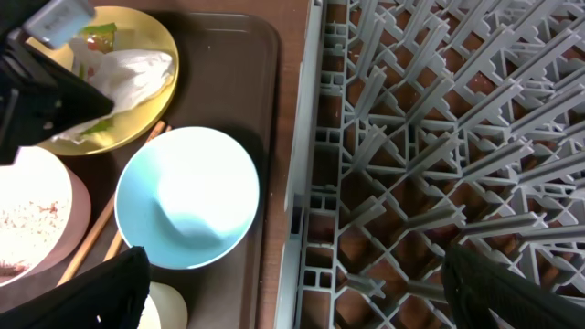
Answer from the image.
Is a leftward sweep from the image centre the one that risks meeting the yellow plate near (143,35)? yes
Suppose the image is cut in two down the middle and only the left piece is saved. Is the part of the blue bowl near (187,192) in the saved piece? yes
